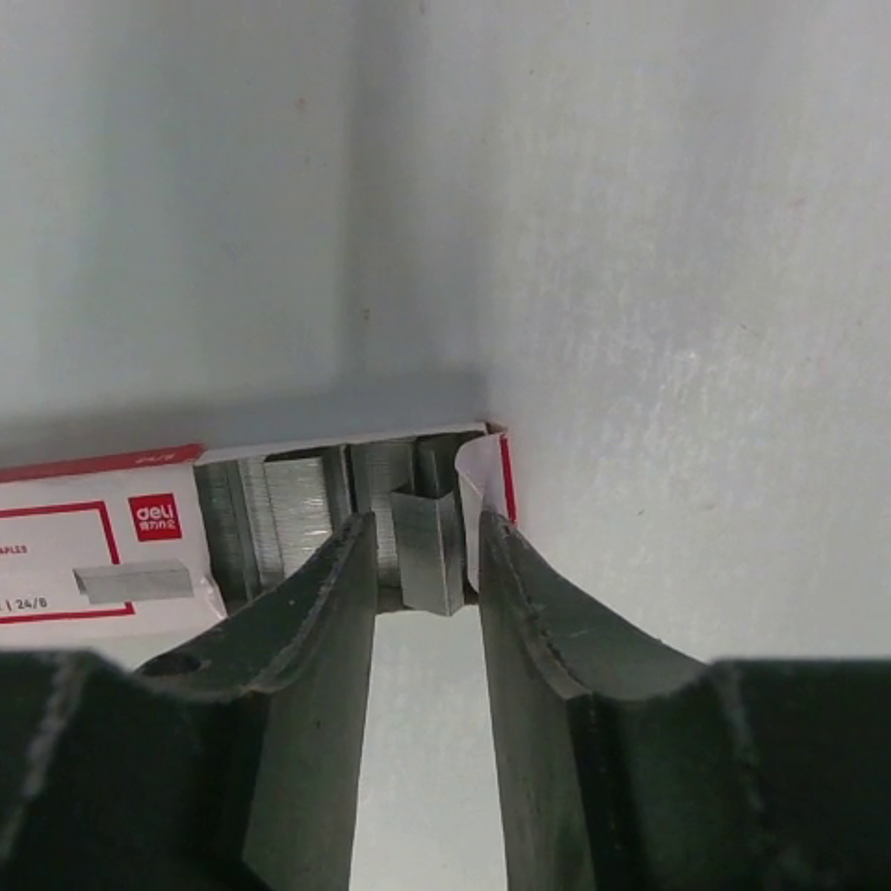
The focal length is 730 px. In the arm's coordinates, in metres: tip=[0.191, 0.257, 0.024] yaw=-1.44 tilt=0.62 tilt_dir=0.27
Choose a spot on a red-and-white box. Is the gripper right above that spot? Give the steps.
Red-and-white box: at (65, 552)
Where the gripper would land: (426, 532)
Offset right in the image ≈ -0.074 m
Offset up in the image ≈ -0.003 m
Image right, in the arm's axes = (cos(yaw), sin(yaw)) = (cos(-1.44), sin(-1.44)) = (0.130, -0.991)
Image up, in the arm's axes = (-sin(yaw), cos(yaw)) = (0.991, 0.130)
Move = offset right · image right + offset up · image up = -0.074 · (0.130, -0.991) + (-0.003) · (0.991, 0.130) = (-0.013, 0.073) m
New position = tip + move = (0.191, 0.257) + (-0.013, 0.073) = (0.178, 0.330) m
Distance to move = √((-0.013)² + 0.073²) = 0.074 m
Lined up (within 0.02 m)? 0.074 ≥ 0.02, so no
